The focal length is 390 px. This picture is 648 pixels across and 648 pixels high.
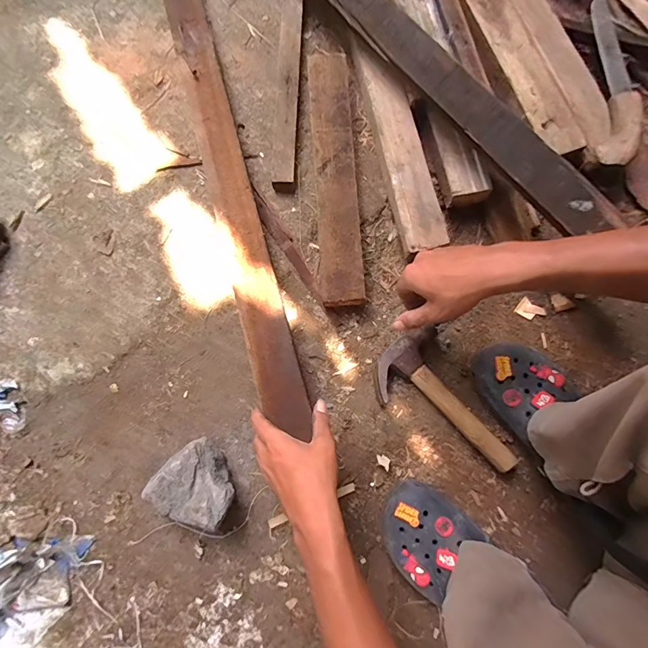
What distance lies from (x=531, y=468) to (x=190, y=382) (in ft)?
1.573

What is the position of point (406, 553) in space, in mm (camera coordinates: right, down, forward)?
(103, 287, 482)

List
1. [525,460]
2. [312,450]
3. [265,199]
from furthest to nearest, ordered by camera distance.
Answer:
[265,199] > [525,460] > [312,450]

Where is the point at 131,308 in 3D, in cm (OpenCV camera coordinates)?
(-27.5, -2.3, 55.1)

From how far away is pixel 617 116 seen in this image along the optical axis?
56.1 cm

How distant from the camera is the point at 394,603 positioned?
19.91 inches

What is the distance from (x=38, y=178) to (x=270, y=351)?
1.499 feet

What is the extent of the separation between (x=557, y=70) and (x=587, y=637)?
712 millimetres

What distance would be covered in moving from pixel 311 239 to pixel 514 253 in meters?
0.303

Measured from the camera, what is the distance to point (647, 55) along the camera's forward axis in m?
0.628

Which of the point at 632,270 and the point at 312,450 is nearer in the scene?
the point at 632,270

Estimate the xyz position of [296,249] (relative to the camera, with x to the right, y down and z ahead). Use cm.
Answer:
(-4.1, -11.1, 57.4)

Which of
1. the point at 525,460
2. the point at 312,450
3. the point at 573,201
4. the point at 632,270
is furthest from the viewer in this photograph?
the point at 525,460

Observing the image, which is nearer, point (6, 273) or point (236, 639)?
point (236, 639)

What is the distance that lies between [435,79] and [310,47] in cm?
24.9

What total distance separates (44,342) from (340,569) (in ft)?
1.604

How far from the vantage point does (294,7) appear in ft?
2.077

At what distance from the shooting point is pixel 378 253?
1.940 ft

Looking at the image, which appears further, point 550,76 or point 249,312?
point 550,76

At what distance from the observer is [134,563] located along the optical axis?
490 millimetres

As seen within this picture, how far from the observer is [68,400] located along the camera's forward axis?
528 mm

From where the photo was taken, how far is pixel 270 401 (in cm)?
48.5

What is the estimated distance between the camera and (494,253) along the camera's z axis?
37.2 cm
